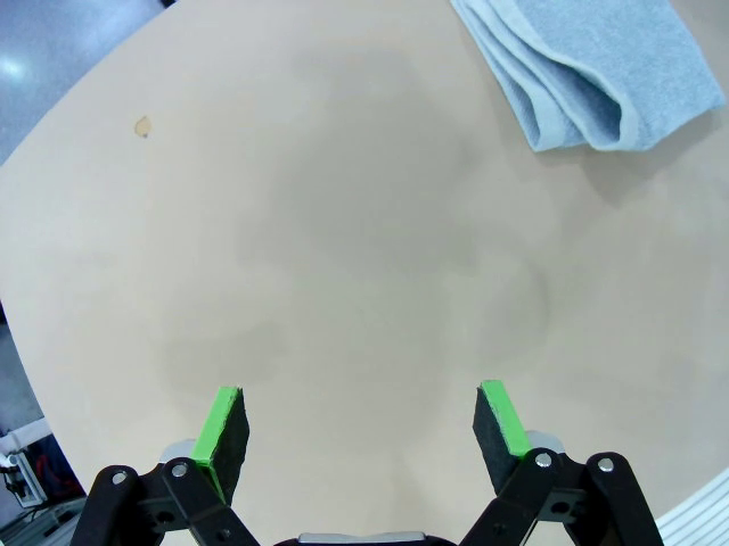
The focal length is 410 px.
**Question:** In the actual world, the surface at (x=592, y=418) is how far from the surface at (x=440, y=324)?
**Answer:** 13.6 cm

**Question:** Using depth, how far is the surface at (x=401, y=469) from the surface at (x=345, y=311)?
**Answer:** 12.1 cm

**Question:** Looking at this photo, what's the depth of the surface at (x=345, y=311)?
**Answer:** 27.3 cm

